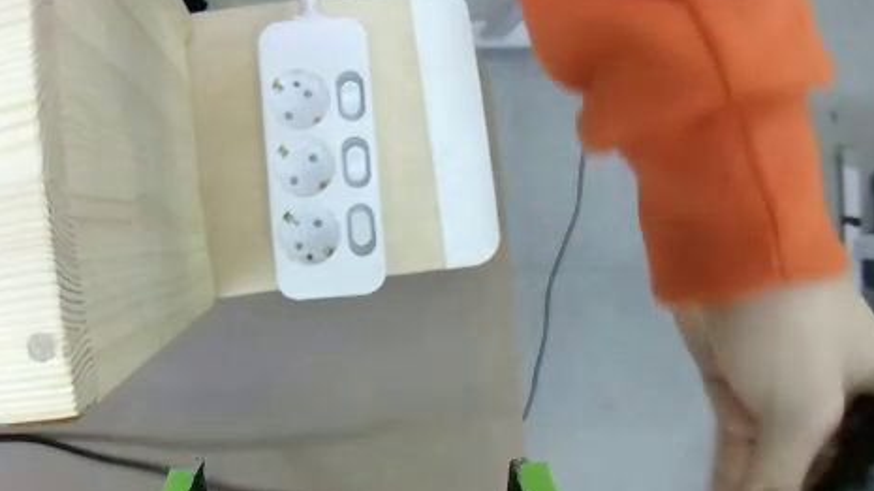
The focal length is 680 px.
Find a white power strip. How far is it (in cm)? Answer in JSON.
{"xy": [314, 66], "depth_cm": 40.4}
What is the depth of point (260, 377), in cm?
51.5
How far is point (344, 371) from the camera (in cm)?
51.8
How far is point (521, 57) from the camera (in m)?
1.416
